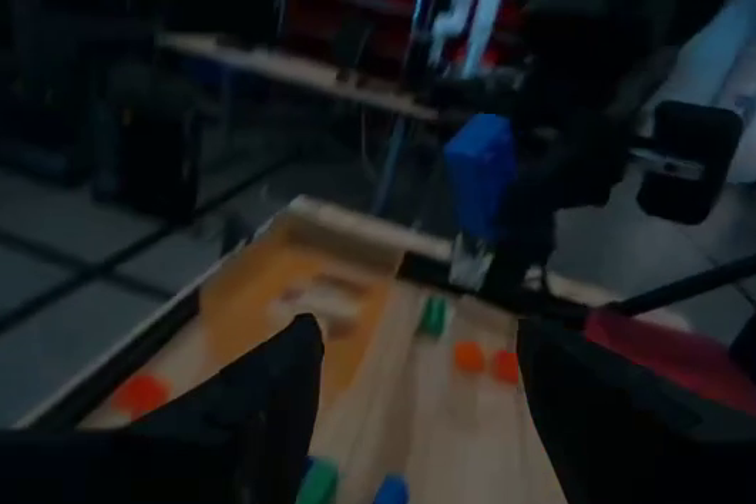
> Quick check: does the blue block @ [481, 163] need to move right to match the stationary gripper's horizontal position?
no
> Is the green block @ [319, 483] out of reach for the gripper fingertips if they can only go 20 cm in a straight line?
yes
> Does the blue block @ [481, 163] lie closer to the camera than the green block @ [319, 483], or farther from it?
closer
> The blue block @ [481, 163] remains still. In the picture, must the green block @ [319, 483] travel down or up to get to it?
up
